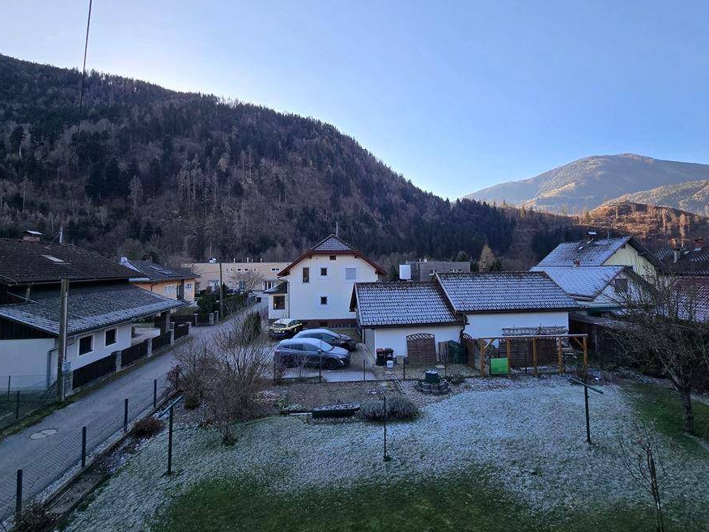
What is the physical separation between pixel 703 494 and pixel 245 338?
12.8 metres

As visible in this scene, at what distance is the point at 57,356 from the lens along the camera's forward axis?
1487 cm

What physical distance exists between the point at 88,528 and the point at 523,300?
66.6ft

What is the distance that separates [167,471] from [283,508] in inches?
145

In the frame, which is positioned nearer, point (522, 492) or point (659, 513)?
point (659, 513)

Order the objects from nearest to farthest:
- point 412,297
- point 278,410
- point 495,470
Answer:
point 495,470
point 278,410
point 412,297

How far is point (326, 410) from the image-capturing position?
1184 cm

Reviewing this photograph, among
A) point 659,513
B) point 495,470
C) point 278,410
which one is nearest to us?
point 659,513

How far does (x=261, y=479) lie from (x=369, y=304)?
1200 cm

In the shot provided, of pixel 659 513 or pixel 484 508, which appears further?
pixel 484 508

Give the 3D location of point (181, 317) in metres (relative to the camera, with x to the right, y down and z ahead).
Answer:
(-16.70, 4.93, 34.08)

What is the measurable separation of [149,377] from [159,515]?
11.7m

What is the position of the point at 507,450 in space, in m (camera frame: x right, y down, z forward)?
(4.14, 4.96, 9.41)

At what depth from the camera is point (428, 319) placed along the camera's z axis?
1892cm

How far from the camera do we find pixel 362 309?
762 inches

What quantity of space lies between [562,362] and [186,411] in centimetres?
1799

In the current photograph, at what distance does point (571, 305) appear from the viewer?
1975 cm

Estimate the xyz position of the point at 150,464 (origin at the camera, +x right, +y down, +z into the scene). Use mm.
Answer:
(-5477, 5323, 9608)

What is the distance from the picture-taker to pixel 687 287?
43.2ft

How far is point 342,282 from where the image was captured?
3044 centimetres

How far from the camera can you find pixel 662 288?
39.5ft

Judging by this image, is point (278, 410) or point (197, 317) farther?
point (197, 317)

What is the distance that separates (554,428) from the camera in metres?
10.5
